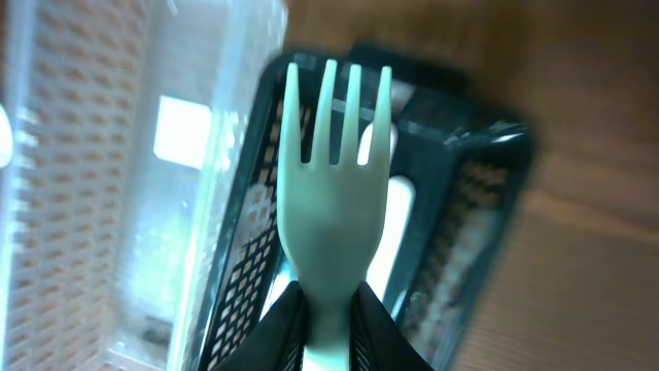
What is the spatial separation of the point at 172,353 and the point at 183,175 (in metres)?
0.155

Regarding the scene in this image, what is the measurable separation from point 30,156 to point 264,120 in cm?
14.0

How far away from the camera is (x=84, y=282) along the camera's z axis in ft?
0.806

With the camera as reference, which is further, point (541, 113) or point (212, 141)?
point (212, 141)

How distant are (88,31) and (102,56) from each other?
0.051 ft

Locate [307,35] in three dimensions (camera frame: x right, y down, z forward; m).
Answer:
(-0.013, -0.100, 0.224)

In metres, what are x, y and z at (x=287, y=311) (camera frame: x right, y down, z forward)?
(-0.009, 0.030, 0.077)

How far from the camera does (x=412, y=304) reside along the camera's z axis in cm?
22.6

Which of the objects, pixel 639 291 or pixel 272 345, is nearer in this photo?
pixel 272 345

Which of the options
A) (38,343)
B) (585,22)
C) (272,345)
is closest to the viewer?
(272,345)

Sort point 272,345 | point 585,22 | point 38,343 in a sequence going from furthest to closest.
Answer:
point 38,343 → point 585,22 → point 272,345

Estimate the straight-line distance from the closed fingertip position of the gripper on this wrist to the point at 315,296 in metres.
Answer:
0.011

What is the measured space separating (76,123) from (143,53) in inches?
2.63

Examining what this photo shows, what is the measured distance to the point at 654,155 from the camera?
200 millimetres

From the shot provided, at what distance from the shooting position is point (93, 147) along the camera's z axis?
0.716ft

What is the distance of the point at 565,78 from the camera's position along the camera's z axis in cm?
20.2

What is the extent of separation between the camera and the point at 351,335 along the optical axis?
8.7 centimetres

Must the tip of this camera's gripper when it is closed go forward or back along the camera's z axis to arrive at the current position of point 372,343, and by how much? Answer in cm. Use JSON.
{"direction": "back", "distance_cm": 3.0}

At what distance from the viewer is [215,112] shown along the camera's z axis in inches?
9.54

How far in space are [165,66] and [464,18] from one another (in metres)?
0.209

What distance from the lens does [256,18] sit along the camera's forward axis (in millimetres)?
225

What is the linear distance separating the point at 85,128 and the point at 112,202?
63 mm

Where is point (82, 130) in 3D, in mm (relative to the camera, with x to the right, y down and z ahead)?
(-152, -34, 207)

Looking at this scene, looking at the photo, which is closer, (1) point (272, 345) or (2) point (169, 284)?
(1) point (272, 345)

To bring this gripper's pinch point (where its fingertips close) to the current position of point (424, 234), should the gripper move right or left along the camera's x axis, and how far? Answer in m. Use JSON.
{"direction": "right", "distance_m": 0.066}

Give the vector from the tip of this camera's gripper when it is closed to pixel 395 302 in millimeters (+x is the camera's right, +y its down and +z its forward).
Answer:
(49, 48, 140)

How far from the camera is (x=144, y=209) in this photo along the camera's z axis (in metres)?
0.265
